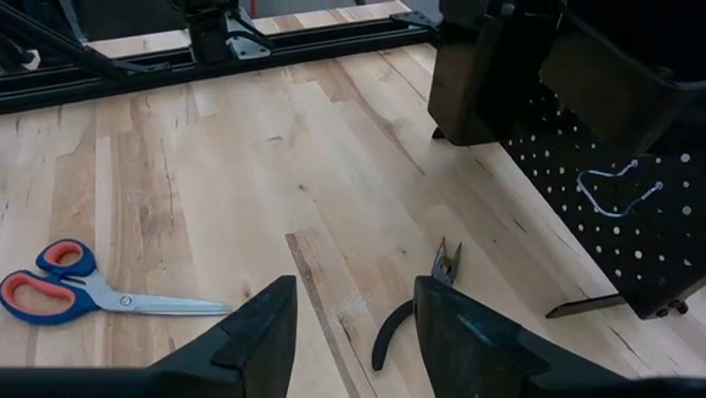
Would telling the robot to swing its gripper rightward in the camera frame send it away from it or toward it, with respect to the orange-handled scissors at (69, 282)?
Away from it
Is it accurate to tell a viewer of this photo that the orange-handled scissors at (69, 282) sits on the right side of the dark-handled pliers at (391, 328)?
No
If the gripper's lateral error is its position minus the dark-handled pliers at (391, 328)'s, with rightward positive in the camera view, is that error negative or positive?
Negative
